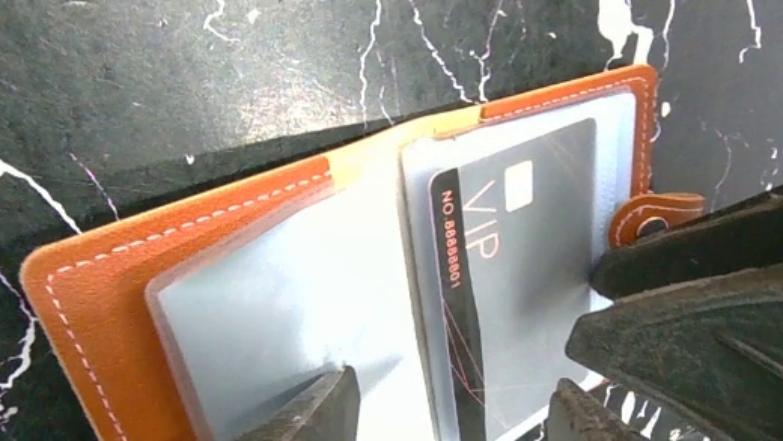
When the grey credit card and the card holder at (91, 276) are compared, the object farther from the robot's fingertips is the card holder.
Considering only the image's vertical axis, the way the grey credit card lies from the wallet is up.
For the card holder at (91, 276) to get to the wallet, it must be dragged across the image to the right.
